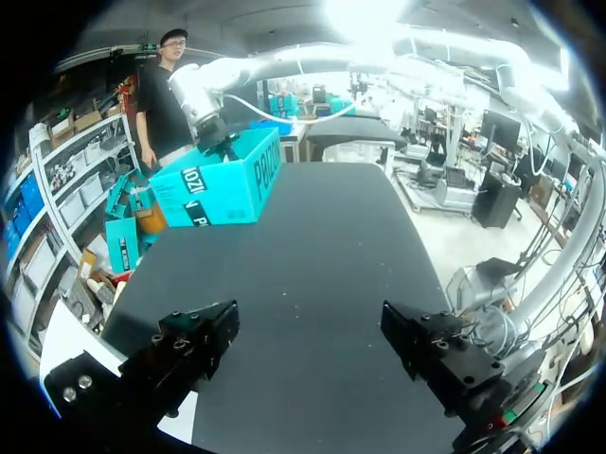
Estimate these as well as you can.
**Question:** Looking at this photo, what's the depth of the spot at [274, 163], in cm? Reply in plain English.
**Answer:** In camera coordinates, the spot at [274, 163] has a depth of 59.2 centimetres.

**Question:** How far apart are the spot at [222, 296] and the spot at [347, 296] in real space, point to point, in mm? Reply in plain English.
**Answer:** Measured in 3D, the distance from the spot at [222, 296] to the spot at [347, 296] is 207 millimetres.

